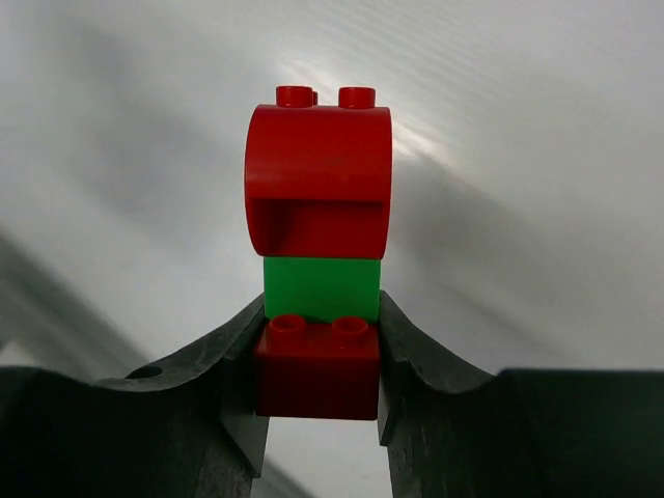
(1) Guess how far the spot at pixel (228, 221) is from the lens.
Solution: approximately 0.234 m
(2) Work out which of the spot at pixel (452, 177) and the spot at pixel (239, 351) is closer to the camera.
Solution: the spot at pixel (239, 351)
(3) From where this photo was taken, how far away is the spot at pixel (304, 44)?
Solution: approximately 0.208 m
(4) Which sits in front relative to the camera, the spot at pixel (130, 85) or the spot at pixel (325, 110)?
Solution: the spot at pixel (325, 110)
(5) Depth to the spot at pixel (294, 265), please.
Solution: approximately 0.106 m
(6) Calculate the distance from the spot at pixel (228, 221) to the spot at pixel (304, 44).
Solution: approximately 0.104 m
